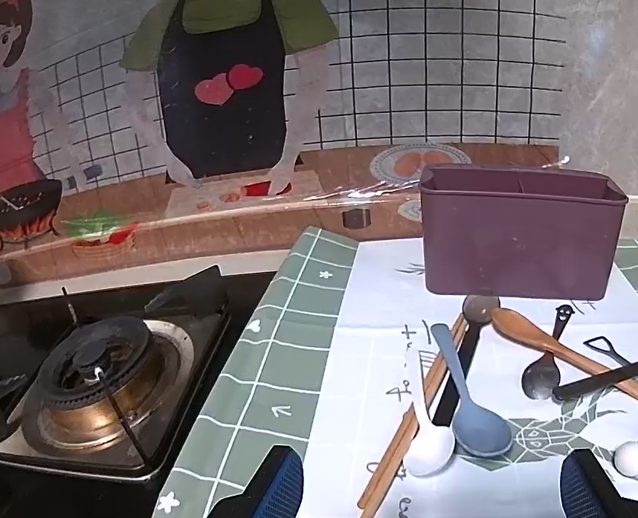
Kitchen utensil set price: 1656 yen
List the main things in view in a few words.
Gas stove, spoons, chopsticks, utensil holder, patterned cloth

Please tell me the depth of the blue spoon at pixel x=477, y=424 as seen from the camera. Give it in m. Answer in JSON.
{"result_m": 0.264}

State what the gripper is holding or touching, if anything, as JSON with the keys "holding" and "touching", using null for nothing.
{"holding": null, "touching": null}

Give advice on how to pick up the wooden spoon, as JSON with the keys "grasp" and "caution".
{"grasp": "close the jaws across the handle where it is clear of other utensils", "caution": "lift slowly so the nearby utensils are not dragged along"}

As seen in the photo, which lies farther from the camera: the point at x=435, y=28 or the wooden spoon at pixel x=567, y=352? Answer in JSON.
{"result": "point at x=435, y=28"}

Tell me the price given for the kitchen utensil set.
The kitchen utensil set is priced at 1656 yen.

